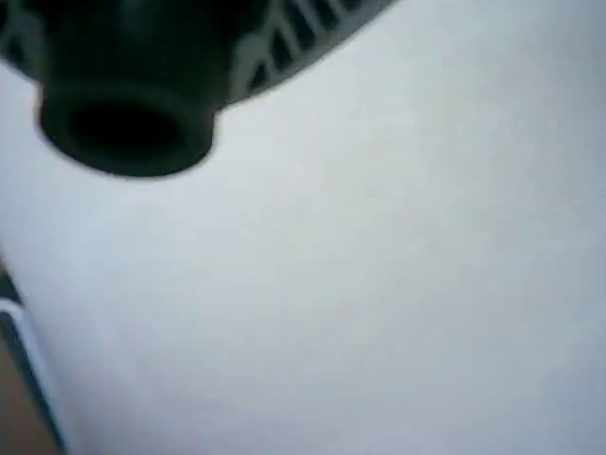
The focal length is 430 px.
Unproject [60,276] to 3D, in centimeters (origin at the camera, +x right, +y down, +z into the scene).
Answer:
(-11.1, 2.3, 20.3)

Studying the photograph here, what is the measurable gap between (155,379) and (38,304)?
66 millimetres

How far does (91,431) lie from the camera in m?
0.222

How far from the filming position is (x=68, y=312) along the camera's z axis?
20.7 centimetres

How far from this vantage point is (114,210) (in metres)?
0.200

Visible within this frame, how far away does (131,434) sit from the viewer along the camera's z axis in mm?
227

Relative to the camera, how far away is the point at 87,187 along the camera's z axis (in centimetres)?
19.6

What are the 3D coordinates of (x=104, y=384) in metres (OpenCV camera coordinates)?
(-0.099, 0.078, 0.218)

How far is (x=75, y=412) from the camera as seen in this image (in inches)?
8.61

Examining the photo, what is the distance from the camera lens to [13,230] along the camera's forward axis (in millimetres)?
194

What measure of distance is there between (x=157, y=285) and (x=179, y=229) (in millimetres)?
30

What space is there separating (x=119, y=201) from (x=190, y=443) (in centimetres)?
13.4

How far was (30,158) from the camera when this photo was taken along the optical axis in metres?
0.189

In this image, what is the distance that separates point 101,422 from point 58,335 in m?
0.051
